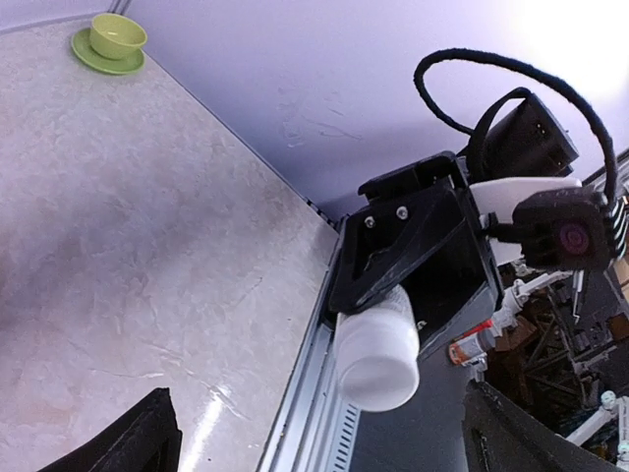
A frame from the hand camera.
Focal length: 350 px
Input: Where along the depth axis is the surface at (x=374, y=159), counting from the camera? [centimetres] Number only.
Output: 69.7
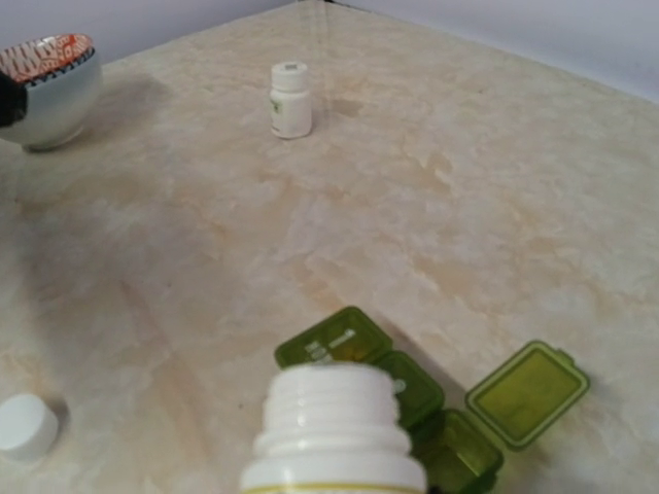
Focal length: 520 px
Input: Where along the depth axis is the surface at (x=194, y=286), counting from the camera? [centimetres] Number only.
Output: 26.8
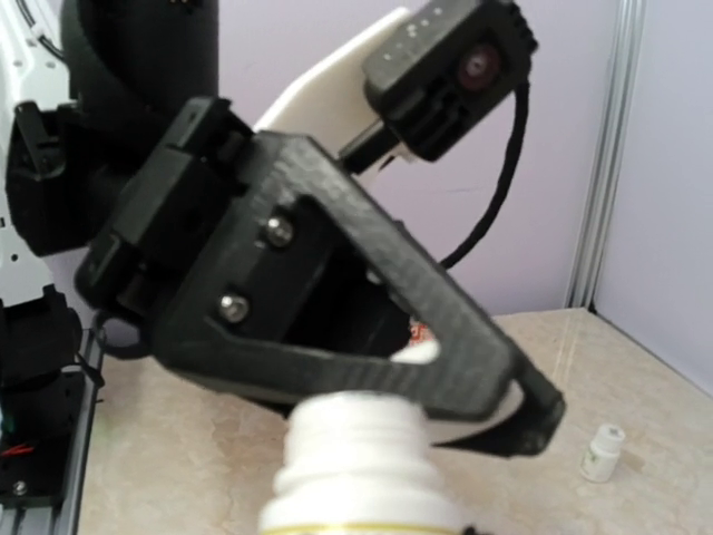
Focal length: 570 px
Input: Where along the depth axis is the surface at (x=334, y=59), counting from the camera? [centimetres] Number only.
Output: 16.9
